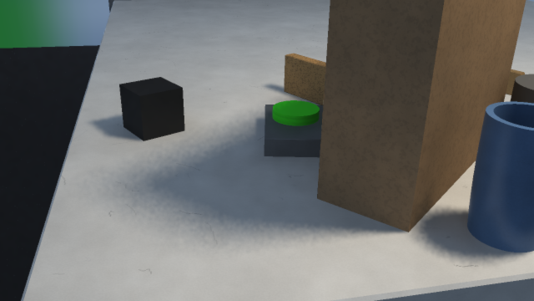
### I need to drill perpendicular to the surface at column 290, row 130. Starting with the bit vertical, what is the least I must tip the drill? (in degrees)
0

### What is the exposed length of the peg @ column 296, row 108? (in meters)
0.008

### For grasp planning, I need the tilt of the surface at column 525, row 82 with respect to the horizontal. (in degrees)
2

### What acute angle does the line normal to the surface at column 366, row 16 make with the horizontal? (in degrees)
0

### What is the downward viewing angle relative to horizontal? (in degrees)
24

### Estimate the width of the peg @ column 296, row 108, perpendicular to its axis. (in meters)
0.039

